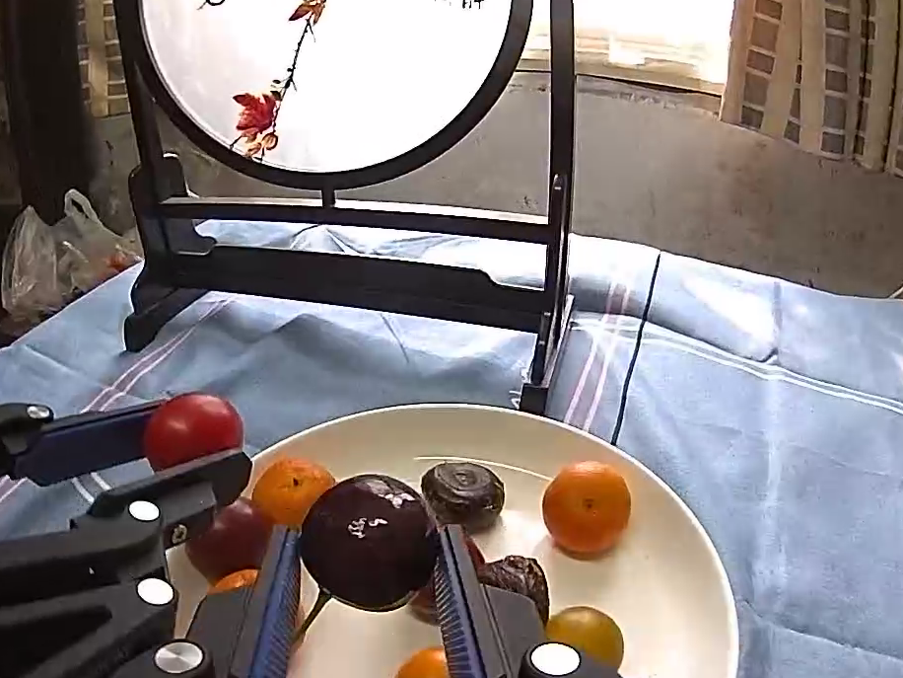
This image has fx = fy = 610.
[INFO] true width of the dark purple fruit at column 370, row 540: 0.027 meters.
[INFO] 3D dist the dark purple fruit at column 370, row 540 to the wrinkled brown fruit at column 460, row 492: 0.185 meters.
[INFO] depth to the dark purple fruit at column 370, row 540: 0.113 meters.
